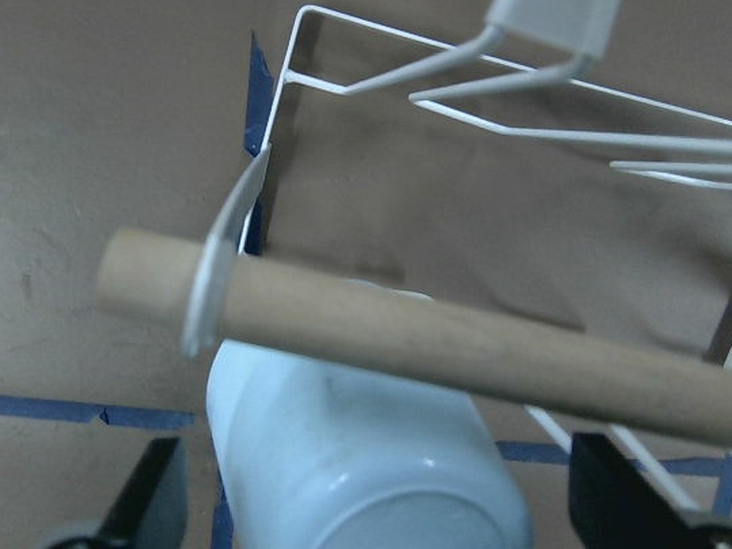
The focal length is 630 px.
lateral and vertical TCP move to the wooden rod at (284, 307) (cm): left by 1.8, up by 5.3
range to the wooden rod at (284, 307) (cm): 9.1
